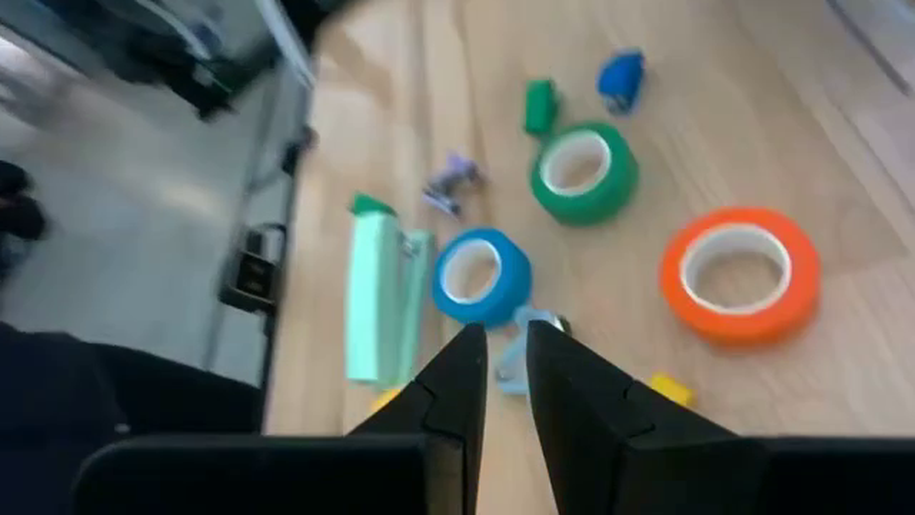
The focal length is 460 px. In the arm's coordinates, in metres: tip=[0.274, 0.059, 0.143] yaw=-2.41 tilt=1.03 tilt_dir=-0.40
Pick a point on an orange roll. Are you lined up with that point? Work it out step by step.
Orange roll: at (739, 275)
Spot straight below the gripper: (664, 430)
Gap right in the image ~ 0.049 m
Gap up in the image ~ 0.067 m
Image right, in the arm's axes = (cos(yaw), sin(yaw)) = (cos(-2.41), sin(-2.41)) = (-0.744, -0.668)
Image up, in the arm's axes = (-sin(yaw), cos(yaw)) = (0.668, -0.744)
Move = gap right * image right + gap up * image up = 0.049 * (-0.744, -0.668) + 0.067 * (0.668, -0.744) = (0.008, -0.083) m
New position = tip + move = (0.274, 0.059) + (0.008, -0.083) = (0.282, -0.024) m
Length of the move = sqrt(0.008**2 + (-0.083)**2) = 0.083 m
Lined up (within 0.02 m)? 0.083 >= 0.02, so no
